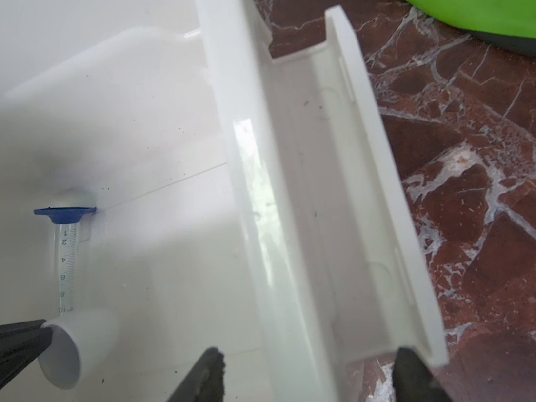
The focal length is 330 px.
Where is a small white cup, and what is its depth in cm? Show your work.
Location: (83, 330)
Endpoints: (54, 318), (97, 364)
Span in pixels = √((97 − 54)² + (364 − 318)²) = 63 px
Real span ≈ 4.1 cm
Distance = focal length × real span / span in pixels = 330 × 4.1 / 63 = 21.5 cm
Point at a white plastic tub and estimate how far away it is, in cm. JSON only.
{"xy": [70, 68], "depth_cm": 17.6}
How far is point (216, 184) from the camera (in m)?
0.271
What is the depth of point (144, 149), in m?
0.275
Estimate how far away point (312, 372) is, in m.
0.066
